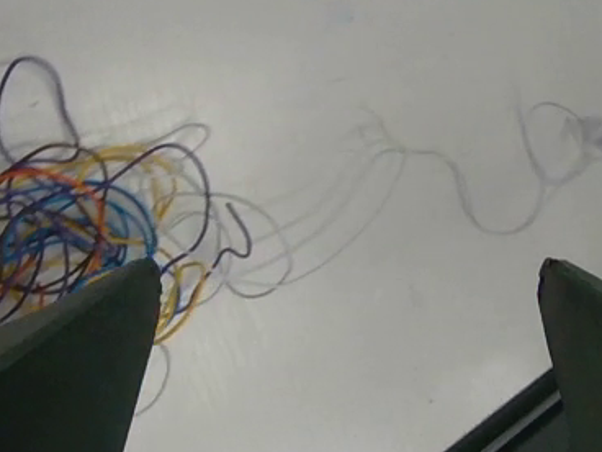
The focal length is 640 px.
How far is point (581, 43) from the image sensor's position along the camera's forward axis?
1.587ft

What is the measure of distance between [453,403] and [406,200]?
0.151 meters

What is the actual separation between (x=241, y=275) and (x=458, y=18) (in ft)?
0.739

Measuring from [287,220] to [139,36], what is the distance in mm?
126

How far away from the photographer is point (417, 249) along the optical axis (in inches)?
16.57

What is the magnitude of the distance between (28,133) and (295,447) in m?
0.230

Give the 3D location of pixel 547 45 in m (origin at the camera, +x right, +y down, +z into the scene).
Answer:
(0.185, -0.136, 0.464)

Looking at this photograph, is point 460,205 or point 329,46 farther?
point 460,205

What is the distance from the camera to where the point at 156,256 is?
337 mm

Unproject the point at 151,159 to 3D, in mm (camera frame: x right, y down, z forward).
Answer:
(-75, -34, 331)

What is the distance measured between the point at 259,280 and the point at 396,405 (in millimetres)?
135

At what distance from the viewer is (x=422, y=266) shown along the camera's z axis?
1.393ft

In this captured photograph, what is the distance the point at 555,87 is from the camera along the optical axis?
1.552 ft

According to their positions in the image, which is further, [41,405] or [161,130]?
[161,130]

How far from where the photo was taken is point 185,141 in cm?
33.9

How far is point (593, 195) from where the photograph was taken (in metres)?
0.504

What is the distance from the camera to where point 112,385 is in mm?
124

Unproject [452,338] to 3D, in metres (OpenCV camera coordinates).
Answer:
(0.105, 0.078, 0.443)

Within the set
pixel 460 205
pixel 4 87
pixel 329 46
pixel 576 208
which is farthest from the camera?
pixel 576 208

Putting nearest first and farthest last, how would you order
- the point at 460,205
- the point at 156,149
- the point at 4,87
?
the point at 4,87, the point at 156,149, the point at 460,205

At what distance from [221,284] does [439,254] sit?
15.6 centimetres

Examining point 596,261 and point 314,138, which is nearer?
point 314,138

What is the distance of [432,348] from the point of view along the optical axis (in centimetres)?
43.5
